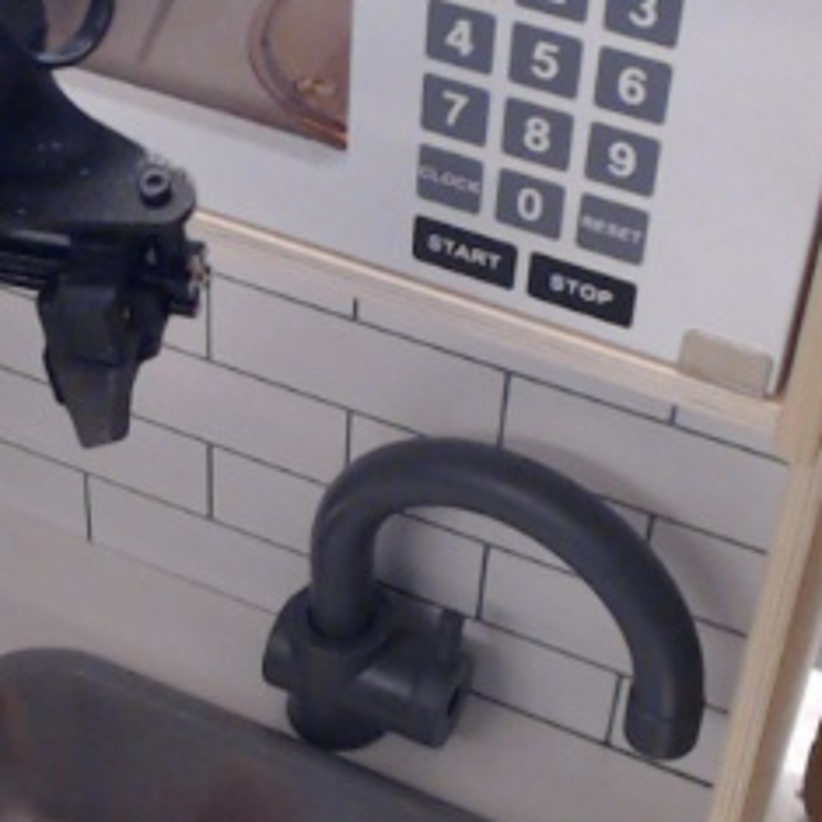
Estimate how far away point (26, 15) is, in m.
0.371
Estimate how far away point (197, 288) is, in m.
0.377
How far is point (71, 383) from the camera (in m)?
0.390
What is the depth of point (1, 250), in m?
0.380
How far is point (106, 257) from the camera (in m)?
0.367
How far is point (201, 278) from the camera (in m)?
0.378
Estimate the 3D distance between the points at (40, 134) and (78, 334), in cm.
3.5
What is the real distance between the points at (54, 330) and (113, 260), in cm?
1.8
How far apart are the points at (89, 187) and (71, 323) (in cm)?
2.5
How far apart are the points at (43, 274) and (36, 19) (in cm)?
4.5
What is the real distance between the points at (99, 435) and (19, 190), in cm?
6.1
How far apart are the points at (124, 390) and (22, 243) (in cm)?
3.3
